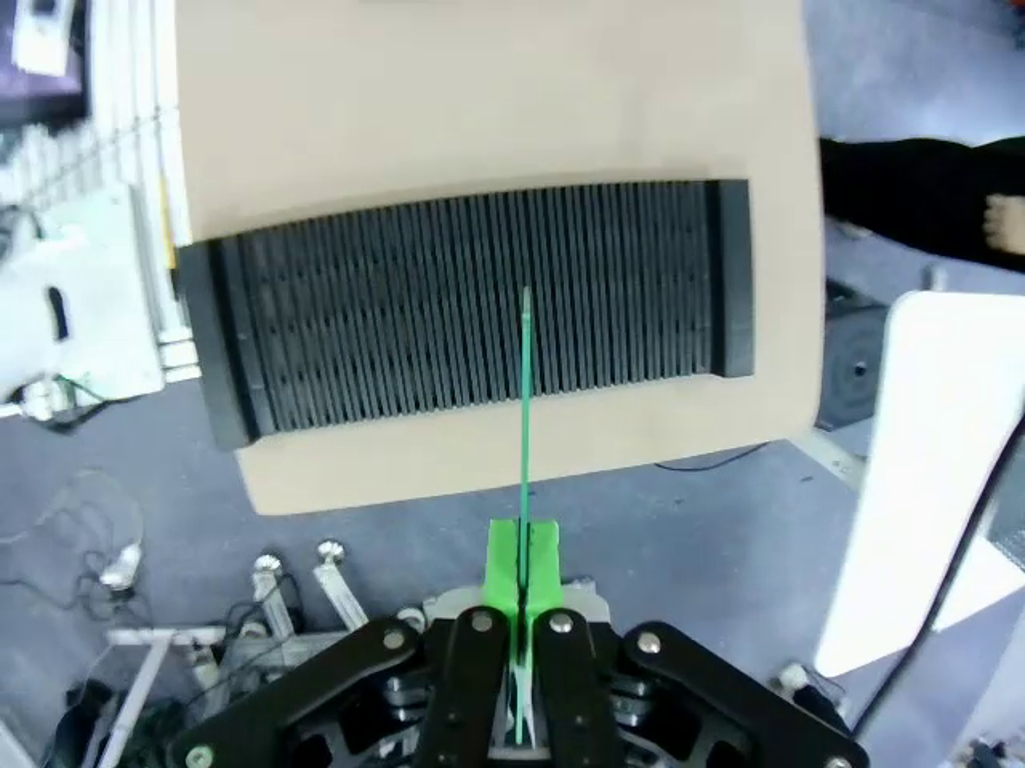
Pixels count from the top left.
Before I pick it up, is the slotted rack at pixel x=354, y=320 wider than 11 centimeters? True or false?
True.
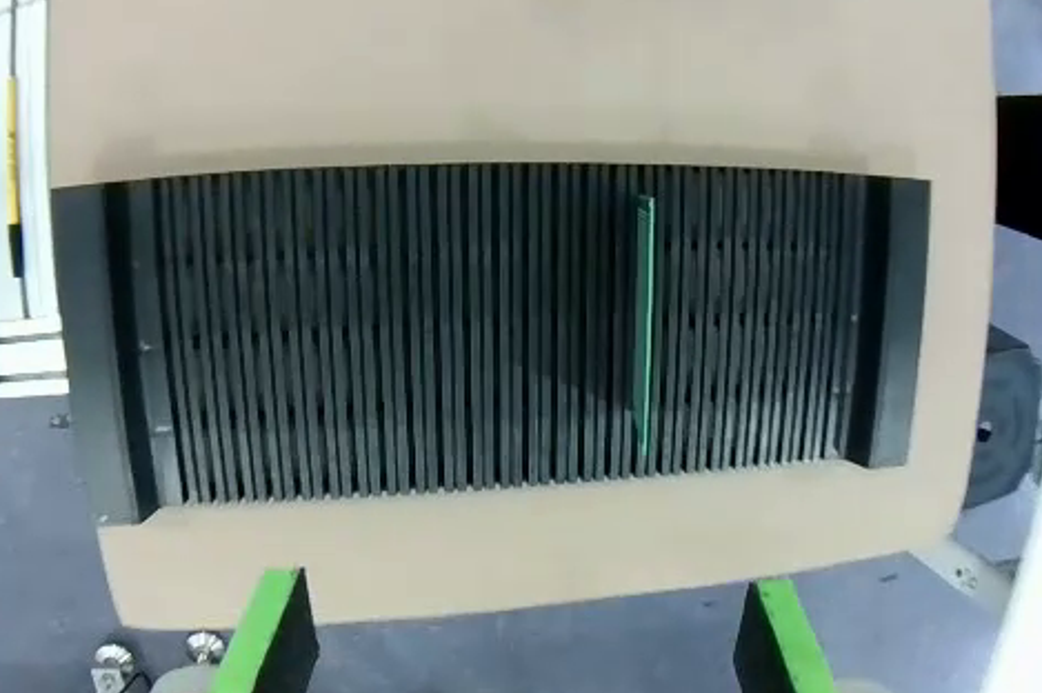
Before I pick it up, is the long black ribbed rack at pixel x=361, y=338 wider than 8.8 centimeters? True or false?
True.
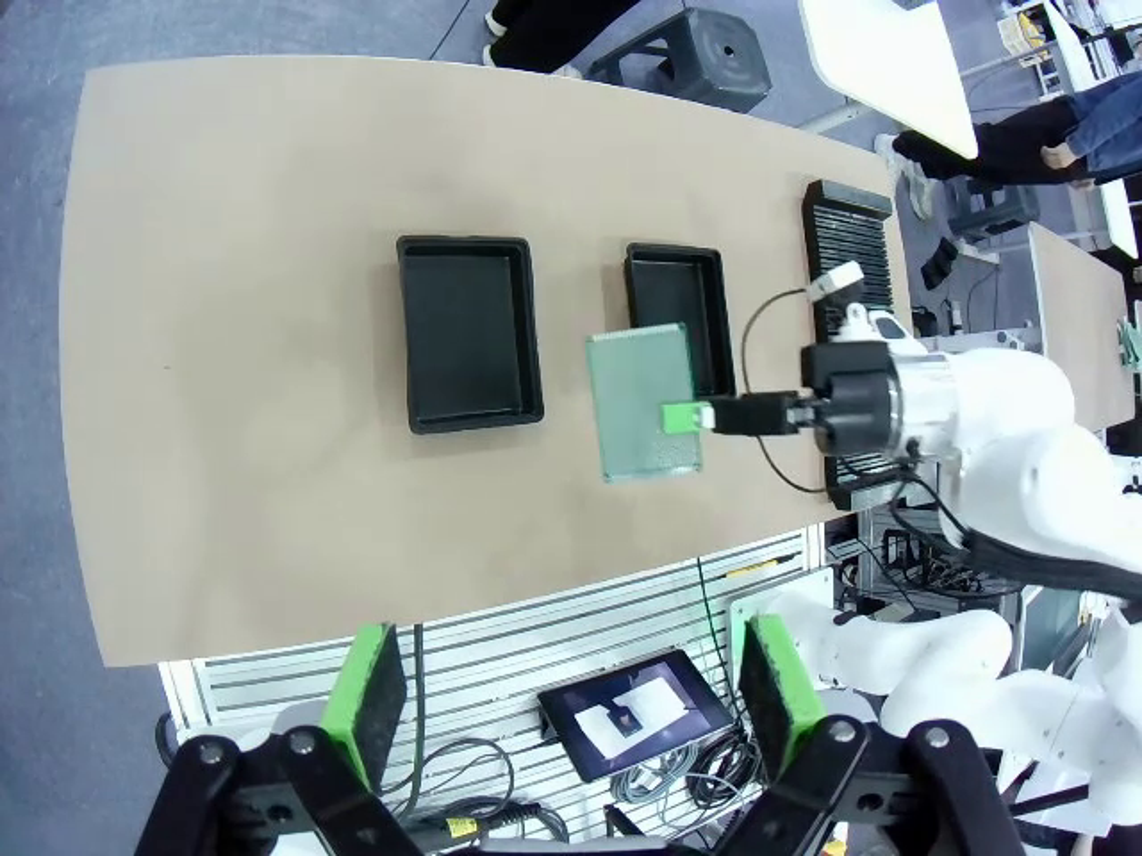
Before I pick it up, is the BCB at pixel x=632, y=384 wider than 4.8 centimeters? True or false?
True.
